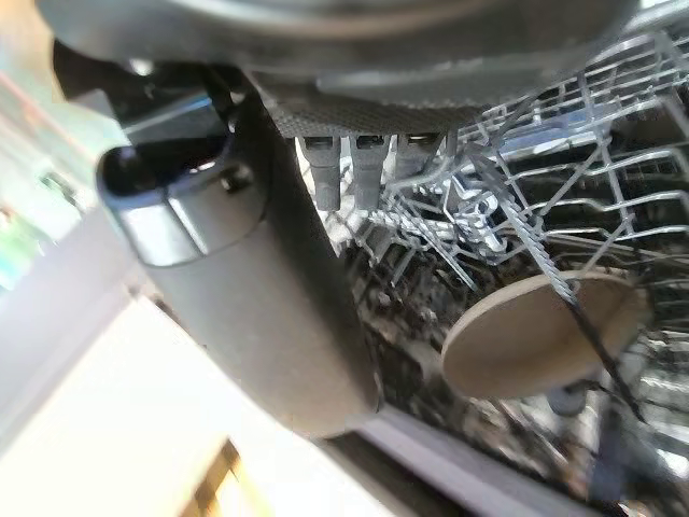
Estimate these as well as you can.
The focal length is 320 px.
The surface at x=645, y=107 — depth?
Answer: ~207 millimetres
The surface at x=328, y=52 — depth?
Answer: ~46 millimetres
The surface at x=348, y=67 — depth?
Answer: ~50 millimetres
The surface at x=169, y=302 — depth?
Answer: ~69 millimetres
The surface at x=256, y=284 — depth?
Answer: ~64 millimetres
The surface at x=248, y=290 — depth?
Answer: ~64 millimetres
